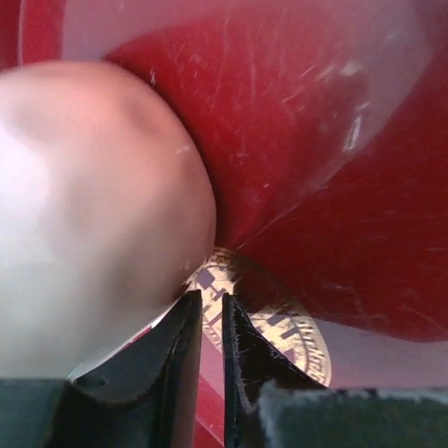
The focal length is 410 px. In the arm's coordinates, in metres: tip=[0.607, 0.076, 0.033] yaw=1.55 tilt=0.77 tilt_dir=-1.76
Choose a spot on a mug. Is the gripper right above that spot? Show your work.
Mug: at (14, 217)
Spot straight below the gripper: (222, 290)
Offset right in the picture ≈ -0.012 m
Offset up in the picture ≈ 0.059 m
Picture right, in the arm's axes = (cos(yaw), sin(yaw)) = (cos(1.55), sin(1.55)) = (0.021, 1.000)
Picture up, in the arm's axes = (-sin(yaw), cos(yaw)) = (-1.000, 0.021)
Move = offset right * picture right + offset up * picture up = -0.012 * (0.021, 1.000) + 0.059 * (-1.000, 0.021) = (-0.059, -0.011) m
Target = tip + move = (0.607, 0.076) + (-0.059, -0.011) = (0.548, 0.065) m
Length of the move = sqrt((-0.059)^2 + (-0.011)^2) = 0.060 m
Lined up (within 0.02 m)? 0.060 >= 0.02, so no
